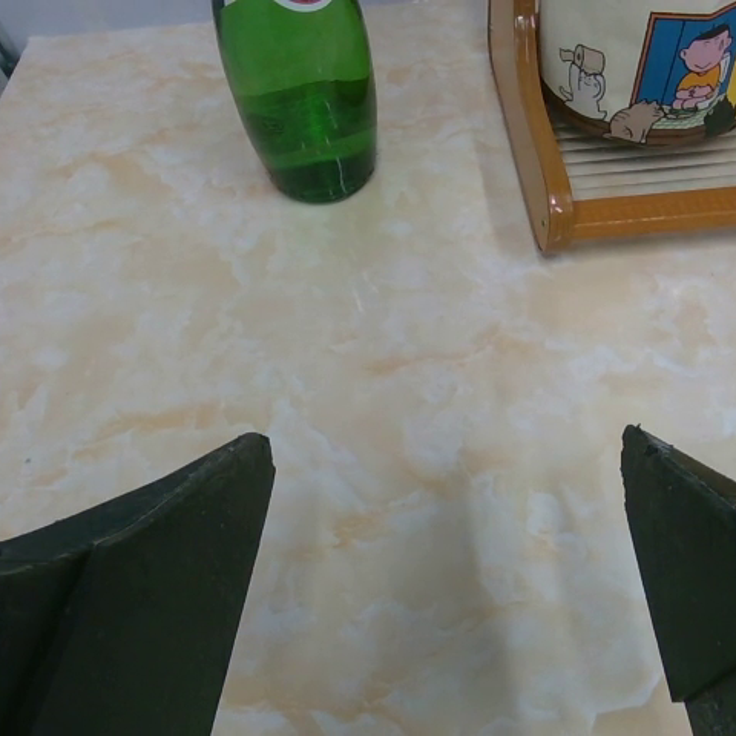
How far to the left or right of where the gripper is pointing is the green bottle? 6.2 centimetres to the left.
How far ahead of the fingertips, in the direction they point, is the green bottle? That'd be 17.8 centimetres.
